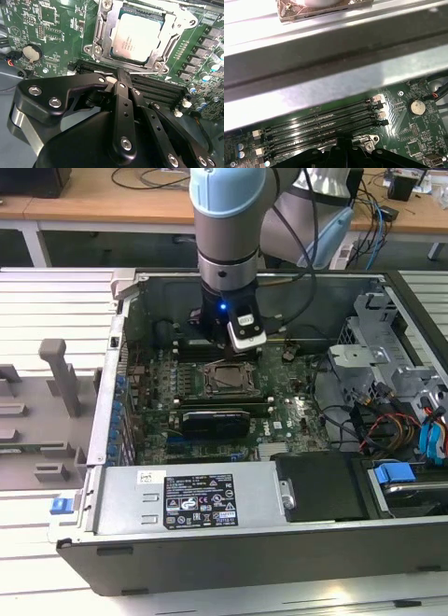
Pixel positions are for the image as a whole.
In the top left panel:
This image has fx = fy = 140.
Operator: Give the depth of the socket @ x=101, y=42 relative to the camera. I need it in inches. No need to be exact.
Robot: The camera is 6in from the socket @ x=101, y=42.
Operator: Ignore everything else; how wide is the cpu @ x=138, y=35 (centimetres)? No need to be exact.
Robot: Around 4cm, I'd say.
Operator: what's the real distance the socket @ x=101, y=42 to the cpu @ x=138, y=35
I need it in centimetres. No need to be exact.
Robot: Approximately 4cm.
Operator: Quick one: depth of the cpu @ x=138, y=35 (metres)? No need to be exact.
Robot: Around 0.14m.
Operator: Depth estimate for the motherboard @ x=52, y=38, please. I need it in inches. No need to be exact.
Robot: Somewhere near 6in.
